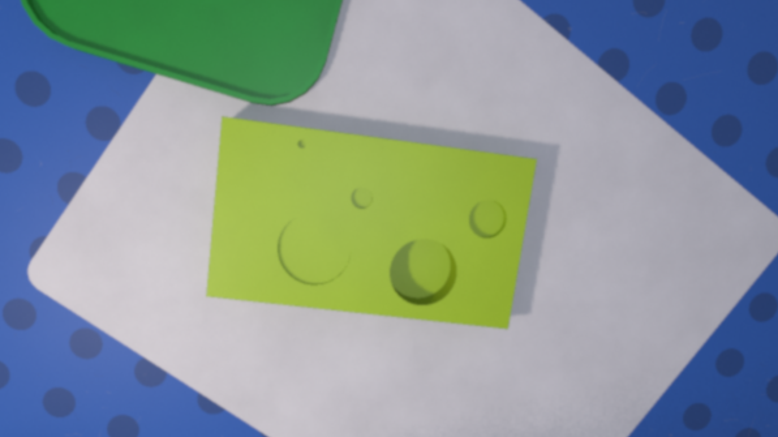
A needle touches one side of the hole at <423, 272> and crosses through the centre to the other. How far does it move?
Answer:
0.048 m
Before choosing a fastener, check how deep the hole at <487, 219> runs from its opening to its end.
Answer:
0.007 m
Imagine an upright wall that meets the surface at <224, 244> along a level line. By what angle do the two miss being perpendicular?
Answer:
0°
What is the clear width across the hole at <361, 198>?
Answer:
0.015 m
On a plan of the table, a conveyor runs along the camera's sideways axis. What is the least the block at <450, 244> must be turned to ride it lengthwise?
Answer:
8°
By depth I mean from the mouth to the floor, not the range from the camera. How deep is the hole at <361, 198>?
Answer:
0.004 m
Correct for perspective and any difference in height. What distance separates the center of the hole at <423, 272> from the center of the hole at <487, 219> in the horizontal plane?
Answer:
0.059 m
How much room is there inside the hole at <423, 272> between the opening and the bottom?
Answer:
0.024 m
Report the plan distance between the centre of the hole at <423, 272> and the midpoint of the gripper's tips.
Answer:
0.060 m
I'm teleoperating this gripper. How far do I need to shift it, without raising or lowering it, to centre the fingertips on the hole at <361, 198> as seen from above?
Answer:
0.033 m
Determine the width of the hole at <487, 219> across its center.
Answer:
0.027 m
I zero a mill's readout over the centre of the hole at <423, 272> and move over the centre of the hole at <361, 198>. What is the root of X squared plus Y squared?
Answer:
0.069 m
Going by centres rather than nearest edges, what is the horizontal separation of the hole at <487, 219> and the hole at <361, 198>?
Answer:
0.090 m
